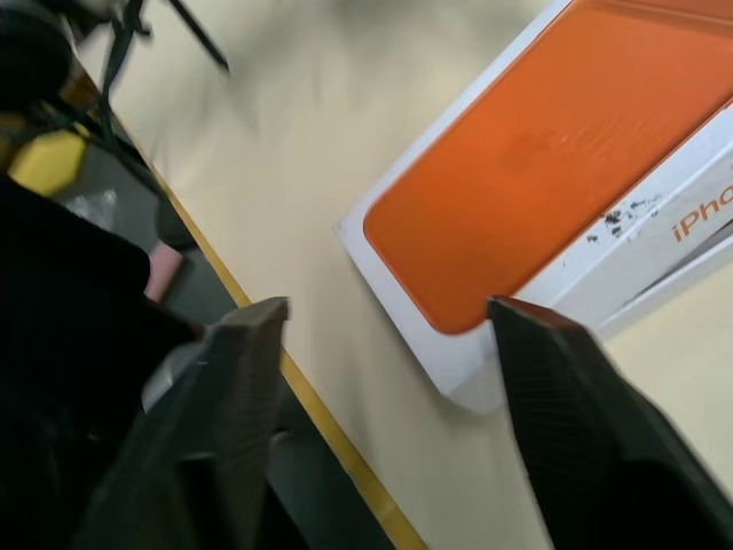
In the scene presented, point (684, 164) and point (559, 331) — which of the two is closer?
point (559, 331)

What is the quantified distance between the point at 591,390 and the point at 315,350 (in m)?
0.141

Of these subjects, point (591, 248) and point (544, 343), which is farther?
point (591, 248)

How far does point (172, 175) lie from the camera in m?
0.329

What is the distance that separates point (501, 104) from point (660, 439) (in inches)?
4.81

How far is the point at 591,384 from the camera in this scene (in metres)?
0.065

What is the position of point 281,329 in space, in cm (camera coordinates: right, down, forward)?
(-1.7, 1.2, 9.6)

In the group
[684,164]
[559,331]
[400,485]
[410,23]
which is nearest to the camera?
[559,331]

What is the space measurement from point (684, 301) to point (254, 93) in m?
0.289

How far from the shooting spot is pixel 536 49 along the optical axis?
6.10 inches

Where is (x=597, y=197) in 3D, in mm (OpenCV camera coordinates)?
(63, -20, 119)

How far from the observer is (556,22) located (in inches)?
6.11

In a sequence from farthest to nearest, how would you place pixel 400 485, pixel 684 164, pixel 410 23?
1. pixel 410 23
2. pixel 400 485
3. pixel 684 164

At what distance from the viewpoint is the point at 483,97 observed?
15.9 centimetres

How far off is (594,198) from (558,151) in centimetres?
2.1

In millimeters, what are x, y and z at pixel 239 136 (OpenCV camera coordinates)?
(-82, -94, 309)

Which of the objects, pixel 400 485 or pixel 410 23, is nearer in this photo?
pixel 400 485

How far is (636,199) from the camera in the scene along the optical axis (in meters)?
0.112

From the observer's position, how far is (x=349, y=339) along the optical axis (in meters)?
0.187

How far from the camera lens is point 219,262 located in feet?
0.857

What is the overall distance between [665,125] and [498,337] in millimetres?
75

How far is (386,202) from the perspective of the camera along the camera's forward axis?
16.7 centimetres
